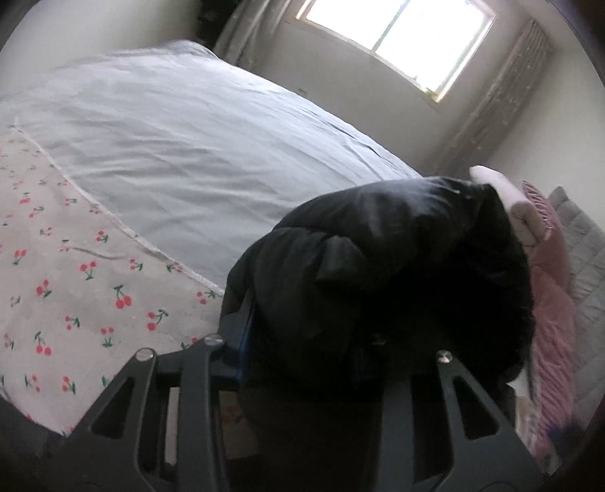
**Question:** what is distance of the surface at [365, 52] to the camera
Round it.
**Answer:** 129 cm

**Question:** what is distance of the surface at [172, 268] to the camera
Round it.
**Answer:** 15 cm

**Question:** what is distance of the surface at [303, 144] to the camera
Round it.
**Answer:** 43 cm

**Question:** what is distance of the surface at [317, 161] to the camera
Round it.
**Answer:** 40 cm

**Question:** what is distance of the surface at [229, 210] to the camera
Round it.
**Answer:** 22 cm

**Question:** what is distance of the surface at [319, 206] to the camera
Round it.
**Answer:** 11 cm

